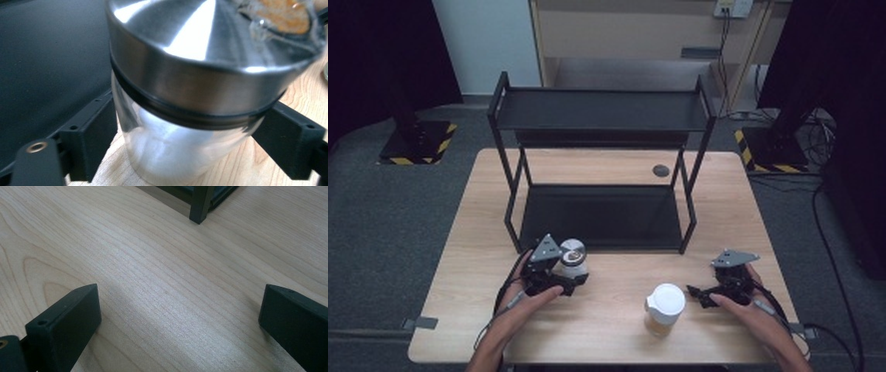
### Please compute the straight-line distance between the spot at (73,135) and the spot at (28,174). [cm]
1.7

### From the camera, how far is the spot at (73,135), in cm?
6.3

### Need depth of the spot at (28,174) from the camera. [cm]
5.0

